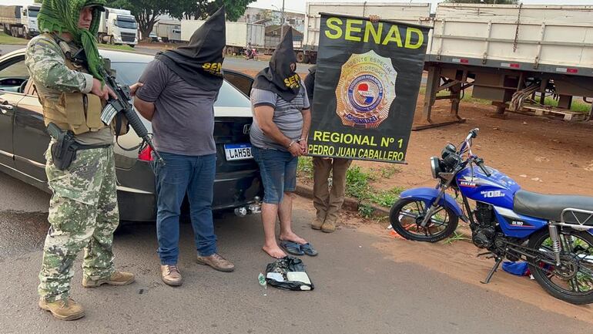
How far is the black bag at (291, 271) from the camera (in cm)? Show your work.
Edges: (263, 274), (308, 275)
Actual span ≈ 34.0 cm
Span in pixels = √((308 - 263)² + (275 - 274)²) = 45 px
Focal length ≈ 480 px
Distance from the camera = focal length × actual span / span in pixels = 480 × 34.0 / 45 = 362.7 cm
